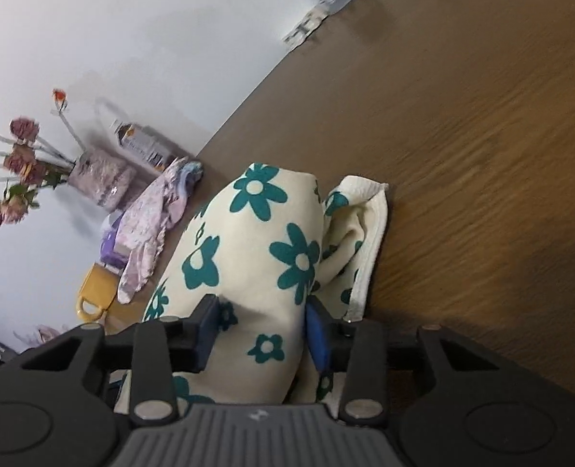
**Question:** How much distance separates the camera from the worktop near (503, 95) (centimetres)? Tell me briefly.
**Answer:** It's about 15.7cm away.

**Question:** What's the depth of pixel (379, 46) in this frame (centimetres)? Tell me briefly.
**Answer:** Its depth is about 31.6cm.

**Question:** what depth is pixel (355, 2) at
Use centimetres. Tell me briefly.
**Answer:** 48.2cm from the camera.

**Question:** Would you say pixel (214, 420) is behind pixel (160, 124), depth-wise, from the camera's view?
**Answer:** no

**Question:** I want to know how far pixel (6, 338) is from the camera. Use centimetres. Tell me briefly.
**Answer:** That's 207.5cm.

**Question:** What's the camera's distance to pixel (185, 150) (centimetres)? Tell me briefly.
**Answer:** The depth is 84.7cm.

